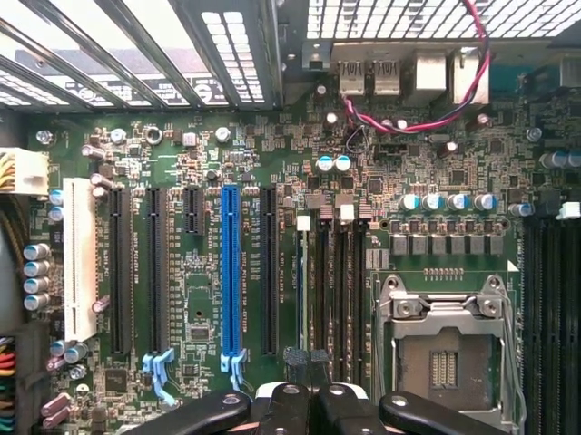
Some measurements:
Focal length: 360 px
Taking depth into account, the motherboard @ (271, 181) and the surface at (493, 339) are 15.0 centimeters apart.
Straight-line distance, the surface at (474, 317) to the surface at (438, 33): 14.3 centimeters.
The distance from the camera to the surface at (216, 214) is 19.9 centimeters.
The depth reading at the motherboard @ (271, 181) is 19.8 centimeters.
